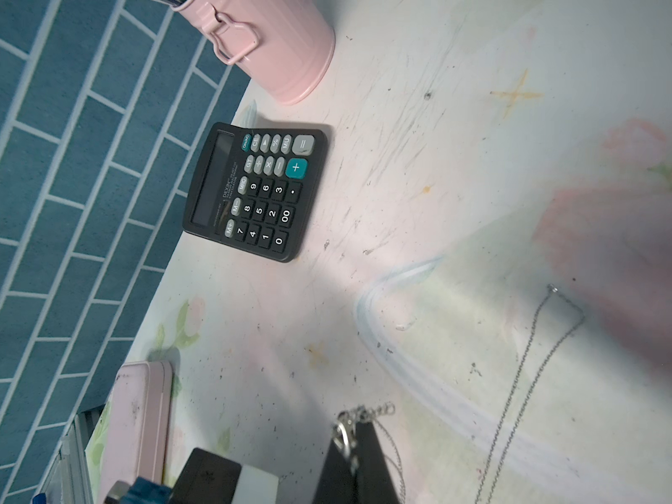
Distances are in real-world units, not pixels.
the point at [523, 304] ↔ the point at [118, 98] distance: 464 millimetres
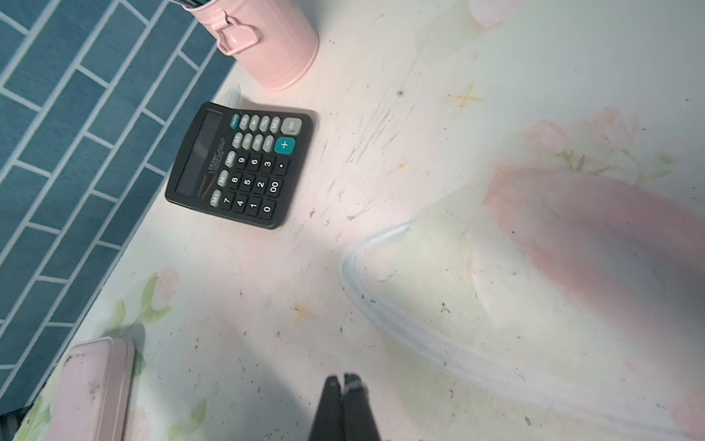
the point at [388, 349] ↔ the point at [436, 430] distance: 53 millimetres
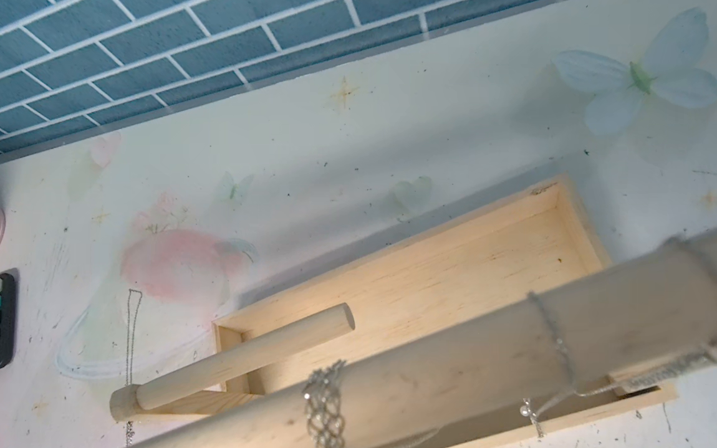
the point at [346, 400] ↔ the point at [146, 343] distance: 413 millimetres
